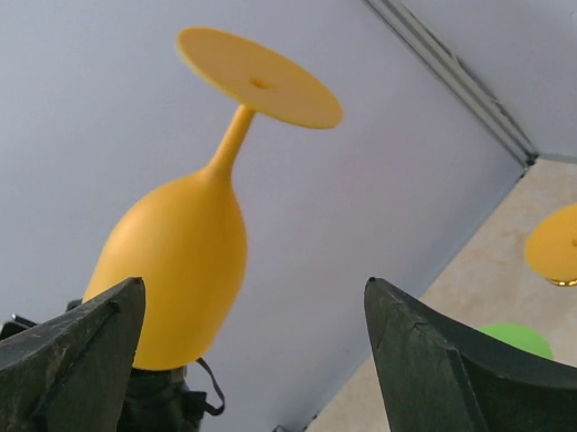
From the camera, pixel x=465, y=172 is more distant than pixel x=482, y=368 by 0.773m.
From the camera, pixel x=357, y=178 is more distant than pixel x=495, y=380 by 0.736m.
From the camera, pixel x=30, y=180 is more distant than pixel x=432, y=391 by 0.589m.
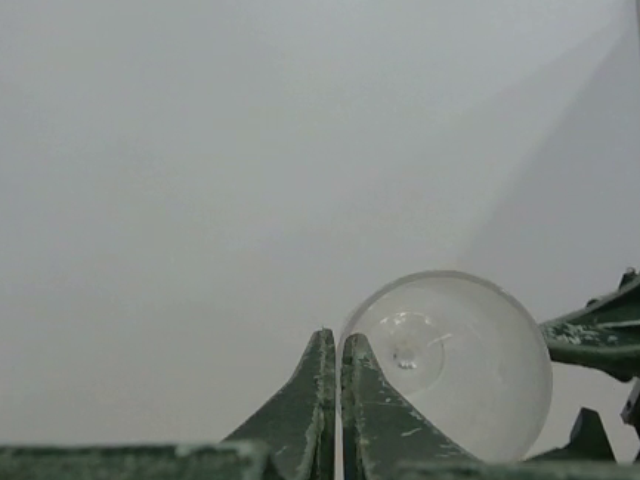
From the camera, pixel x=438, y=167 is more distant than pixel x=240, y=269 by 0.111m.
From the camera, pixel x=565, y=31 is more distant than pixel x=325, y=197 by 0.174m.
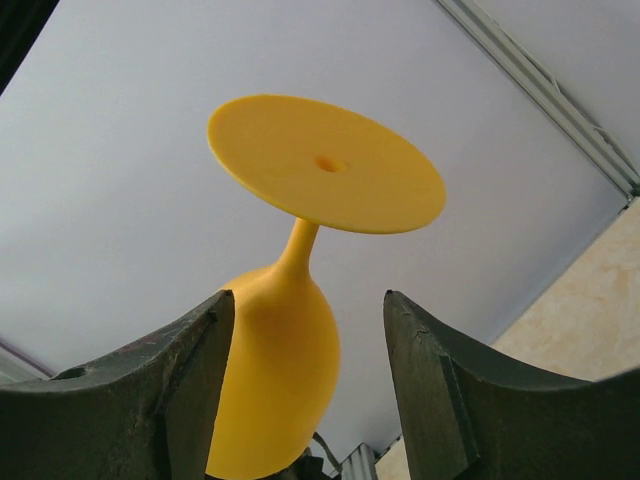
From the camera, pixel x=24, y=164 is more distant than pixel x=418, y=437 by 0.558m.
